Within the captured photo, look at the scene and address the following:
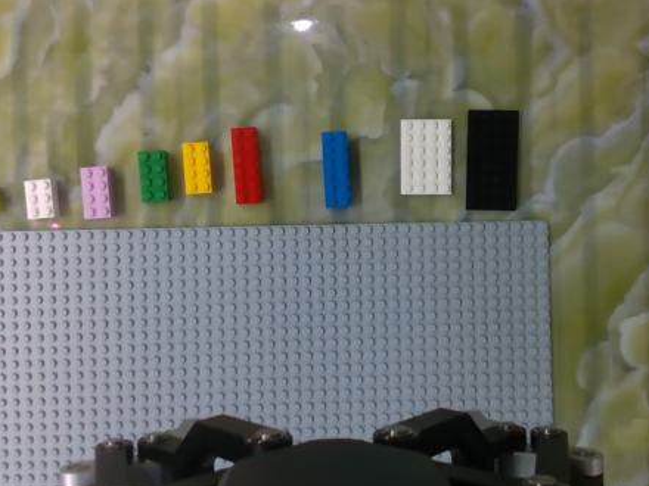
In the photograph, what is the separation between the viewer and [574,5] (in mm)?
421

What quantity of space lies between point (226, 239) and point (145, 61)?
123 millimetres

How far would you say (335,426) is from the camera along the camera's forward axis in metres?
0.423

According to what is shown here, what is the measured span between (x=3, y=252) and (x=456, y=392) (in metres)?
0.297

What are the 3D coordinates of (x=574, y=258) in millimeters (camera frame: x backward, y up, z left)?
(-424, -10, -160)

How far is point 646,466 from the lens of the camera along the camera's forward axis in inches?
16.73

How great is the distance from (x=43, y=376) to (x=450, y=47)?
1.080ft

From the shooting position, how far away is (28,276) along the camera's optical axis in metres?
0.424

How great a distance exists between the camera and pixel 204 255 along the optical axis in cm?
42.2

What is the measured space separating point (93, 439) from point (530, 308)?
28.6cm

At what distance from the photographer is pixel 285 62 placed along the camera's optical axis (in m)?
0.423

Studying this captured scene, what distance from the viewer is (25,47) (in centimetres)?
42.3

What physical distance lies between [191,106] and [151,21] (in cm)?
5.9

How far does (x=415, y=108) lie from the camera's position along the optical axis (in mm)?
423

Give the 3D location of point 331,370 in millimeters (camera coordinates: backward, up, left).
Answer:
(-422, -81, -4)

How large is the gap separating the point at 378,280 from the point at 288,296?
5.8cm

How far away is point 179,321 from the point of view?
0.422 meters

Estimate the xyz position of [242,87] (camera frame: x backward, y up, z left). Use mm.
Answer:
(-423, 99, 52)
